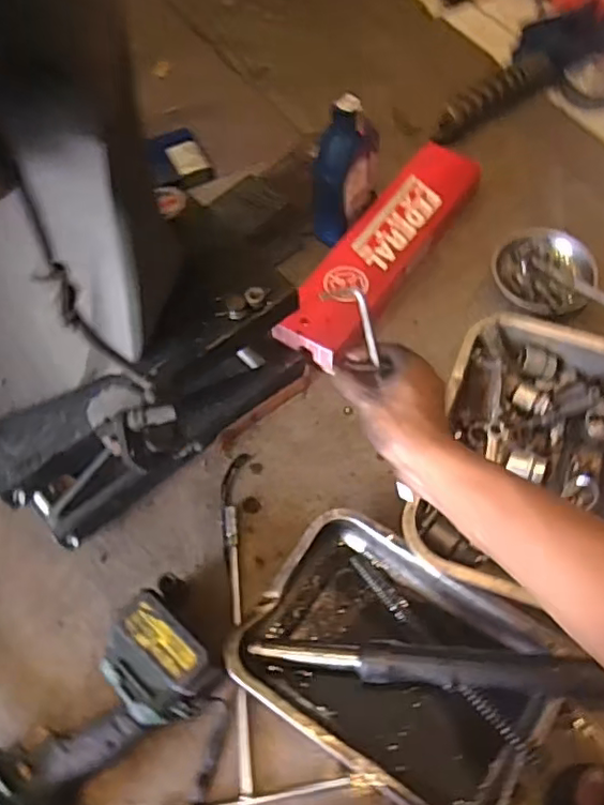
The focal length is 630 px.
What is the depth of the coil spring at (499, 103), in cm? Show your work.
Opposite edges: (430, 136), (553, 63)
Actual span ≈ 24.3 cm
Apparent span = √((553 - 430)² + (136 - 63)²) = 143 px
Distance = focal length · actual span / apparent span = 630 · 24.3 / 143 = 107.1 cm
